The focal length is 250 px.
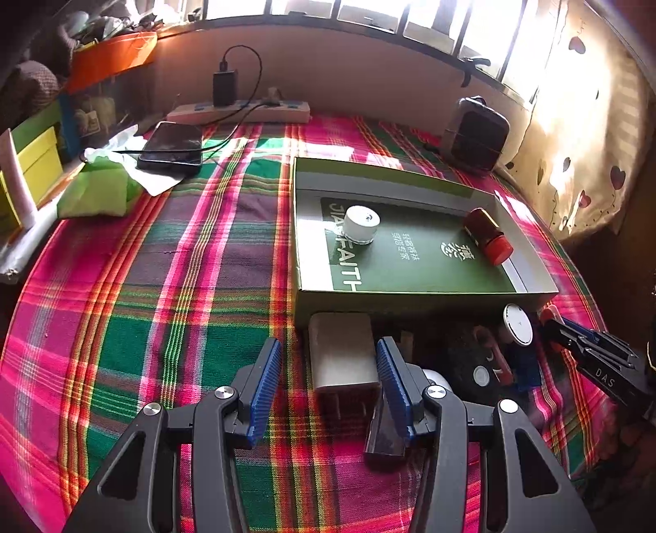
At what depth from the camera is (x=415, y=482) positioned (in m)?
0.10

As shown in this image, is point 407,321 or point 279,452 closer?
point 279,452

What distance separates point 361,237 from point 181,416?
16.7 centimetres

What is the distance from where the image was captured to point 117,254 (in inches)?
6.00

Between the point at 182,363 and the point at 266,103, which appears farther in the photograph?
the point at 266,103

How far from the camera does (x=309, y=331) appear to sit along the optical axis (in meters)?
0.13

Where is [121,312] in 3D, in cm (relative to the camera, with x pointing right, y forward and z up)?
(-13.8, 12.7, -2.3)

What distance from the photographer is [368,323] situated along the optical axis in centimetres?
13.5

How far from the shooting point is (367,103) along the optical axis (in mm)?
455

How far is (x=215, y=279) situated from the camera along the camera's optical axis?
15.7 cm

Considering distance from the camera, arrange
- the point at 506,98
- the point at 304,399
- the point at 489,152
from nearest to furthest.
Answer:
the point at 304,399
the point at 489,152
the point at 506,98

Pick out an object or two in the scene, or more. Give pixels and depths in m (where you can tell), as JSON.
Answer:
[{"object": "white-capped jar", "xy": [361, 224], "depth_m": 0.184}, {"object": "white charger block", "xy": [342, 355], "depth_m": 0.121}, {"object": "white round disc", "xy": [518, 324], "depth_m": 0.137}, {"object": "green box lid", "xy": [529, 289]}, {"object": "power strip", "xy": [242, 113], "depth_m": 0.341}, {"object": "phone", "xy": [172, 146], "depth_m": 0.228}]

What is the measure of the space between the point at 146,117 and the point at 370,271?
59.7 centimetres

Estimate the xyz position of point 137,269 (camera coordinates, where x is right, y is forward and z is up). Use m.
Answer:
(-0.141, 0.149, 0.007)

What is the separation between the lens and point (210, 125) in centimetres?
33.0

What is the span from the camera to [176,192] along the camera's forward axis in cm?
20.9

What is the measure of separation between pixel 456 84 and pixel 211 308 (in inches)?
25.62

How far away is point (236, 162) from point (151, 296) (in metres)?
0.19
